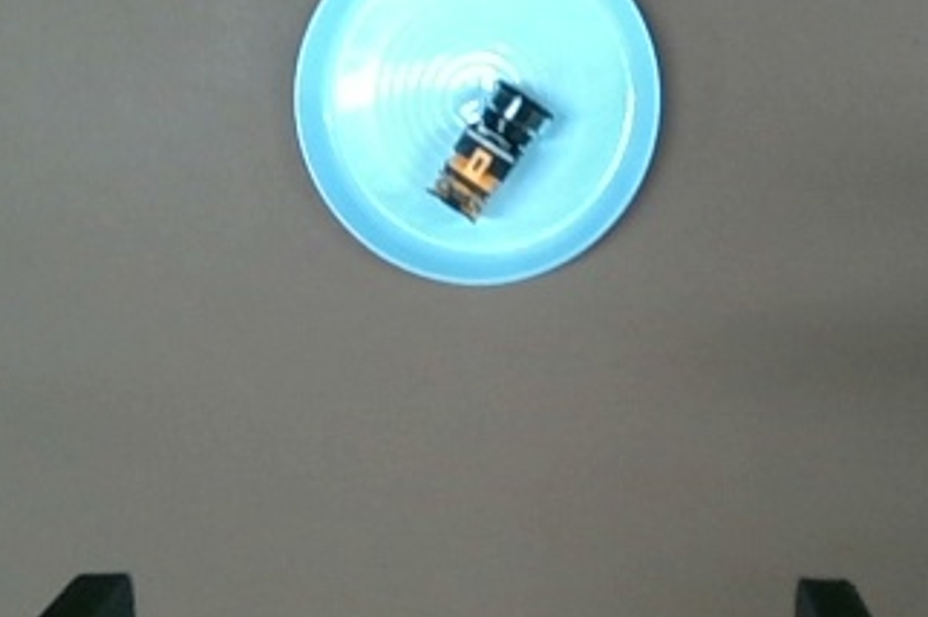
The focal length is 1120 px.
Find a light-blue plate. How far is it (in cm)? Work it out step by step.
Location: (465, 1)
Endpoints: (295, 99), (658, 99)
Span in the image = 658 - 295 = 363 px
Real span ~ 18.4 cm
Distance from the camera = focal length * real span / span in the image = 1120 * 18.4 / 363 = 56.8 cm
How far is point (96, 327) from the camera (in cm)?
61.0
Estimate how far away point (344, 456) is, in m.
0.604
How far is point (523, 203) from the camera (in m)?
0.575
